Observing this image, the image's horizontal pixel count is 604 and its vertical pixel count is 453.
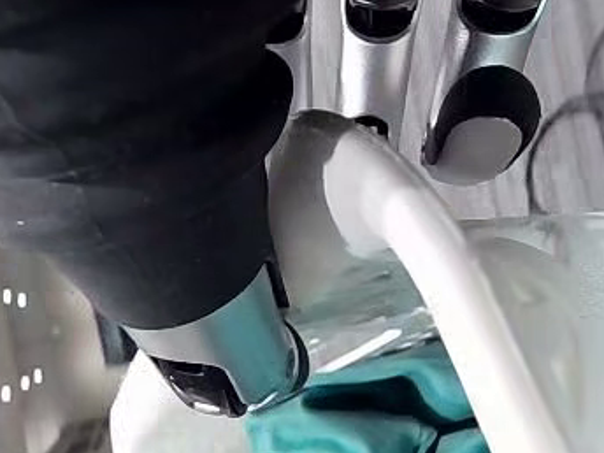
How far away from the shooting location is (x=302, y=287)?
0.090 m

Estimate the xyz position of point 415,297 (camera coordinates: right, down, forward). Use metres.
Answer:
(0.024, 0.015, 0.113)

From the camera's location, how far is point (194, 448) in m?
0.225

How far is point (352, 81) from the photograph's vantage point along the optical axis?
5.24 inches

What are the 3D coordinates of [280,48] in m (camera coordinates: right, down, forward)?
(-0.005, -0.038, 0.116)

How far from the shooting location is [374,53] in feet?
0.415

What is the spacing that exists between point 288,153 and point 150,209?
1.13 inches

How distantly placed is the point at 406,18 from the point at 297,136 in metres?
0.057

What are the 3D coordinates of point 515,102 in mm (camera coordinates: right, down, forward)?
(47, -28, 122)

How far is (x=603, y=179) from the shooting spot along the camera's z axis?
2.846 ft

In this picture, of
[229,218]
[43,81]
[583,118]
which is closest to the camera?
[43,81]

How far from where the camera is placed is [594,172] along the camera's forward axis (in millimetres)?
880

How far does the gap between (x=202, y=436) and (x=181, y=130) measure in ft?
0.656

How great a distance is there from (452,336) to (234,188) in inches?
1.30

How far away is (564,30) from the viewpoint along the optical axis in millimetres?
881

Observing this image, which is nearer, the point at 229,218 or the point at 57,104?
the point at 57,104

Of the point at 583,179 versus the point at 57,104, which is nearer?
the point at 57,104

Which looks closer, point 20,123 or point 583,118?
point 20,123

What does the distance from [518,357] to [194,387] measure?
54 mm

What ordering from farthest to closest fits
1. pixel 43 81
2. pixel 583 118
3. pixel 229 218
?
pixel 583 118 > pixel 229 218 > pixel 43 81

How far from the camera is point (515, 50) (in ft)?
0.396

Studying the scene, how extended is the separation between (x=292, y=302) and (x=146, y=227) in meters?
0.037

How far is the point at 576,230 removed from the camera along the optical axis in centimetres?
8.5
